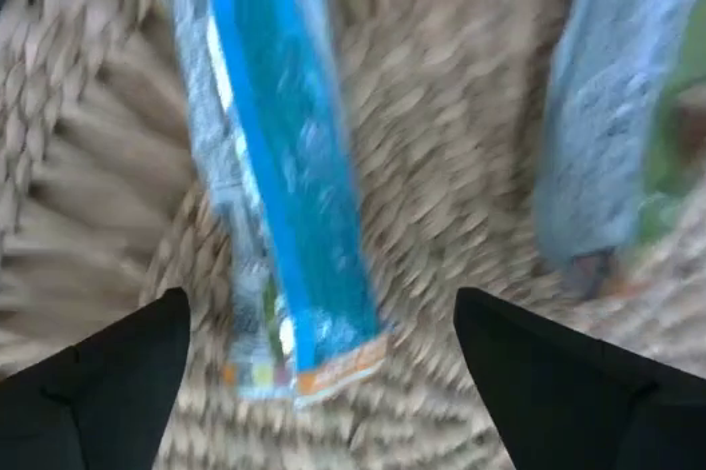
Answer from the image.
Are the gripper and the green-silver bar at (610,122) aligned to within 5 cm? Return a boolean.

False

Question for the scene: gripper goes 4 cm ahead in its facing direction — is the green-silver bar at (610,122) still beyond it? Return a boolean.

False

